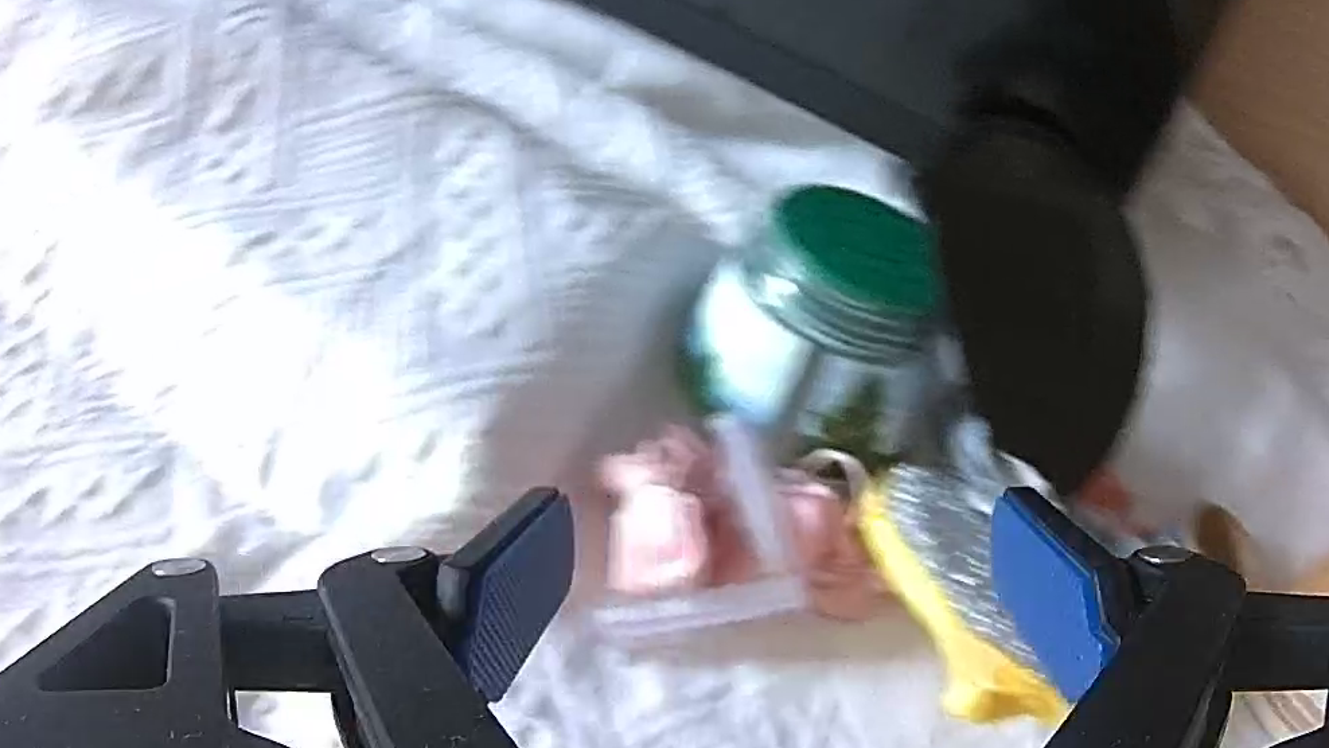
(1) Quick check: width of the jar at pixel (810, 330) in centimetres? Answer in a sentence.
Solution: The estimated width of the jar at pixel (810, 330) is 7.6 cm.
